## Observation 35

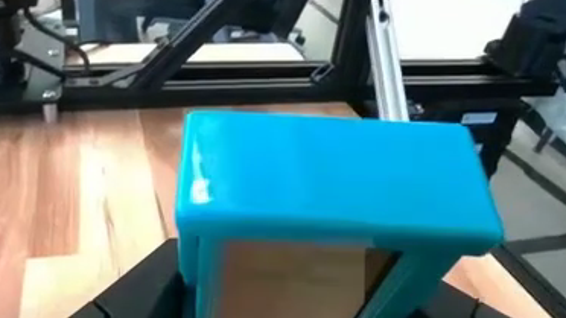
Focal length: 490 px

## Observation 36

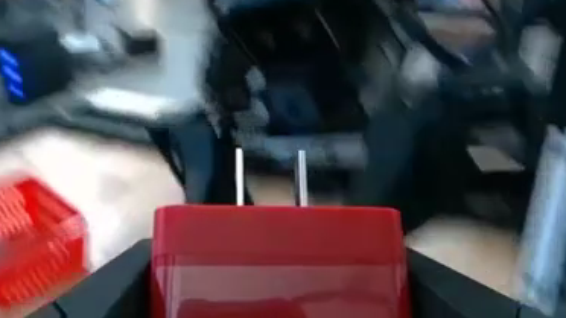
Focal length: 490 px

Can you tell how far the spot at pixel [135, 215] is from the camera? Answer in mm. Roughly 558 mm
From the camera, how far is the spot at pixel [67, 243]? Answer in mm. Roughly 421 mm
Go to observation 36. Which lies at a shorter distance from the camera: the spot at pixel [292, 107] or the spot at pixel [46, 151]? The spot at pixel [292, 107]
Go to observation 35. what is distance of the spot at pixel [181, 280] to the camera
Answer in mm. Roughly 83 mm
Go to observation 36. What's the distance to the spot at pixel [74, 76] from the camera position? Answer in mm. Roughly 3577 mm
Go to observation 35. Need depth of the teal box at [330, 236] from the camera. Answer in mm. Roughly 52 mm
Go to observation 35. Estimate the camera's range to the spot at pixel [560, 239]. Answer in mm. Roughly 1860 mm
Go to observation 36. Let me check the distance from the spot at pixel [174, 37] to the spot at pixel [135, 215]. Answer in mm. Roughly 4175 mm
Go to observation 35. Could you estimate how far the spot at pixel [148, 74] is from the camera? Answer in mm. Roughly 475 mm
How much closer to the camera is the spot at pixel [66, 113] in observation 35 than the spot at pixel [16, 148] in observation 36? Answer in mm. 275 mm
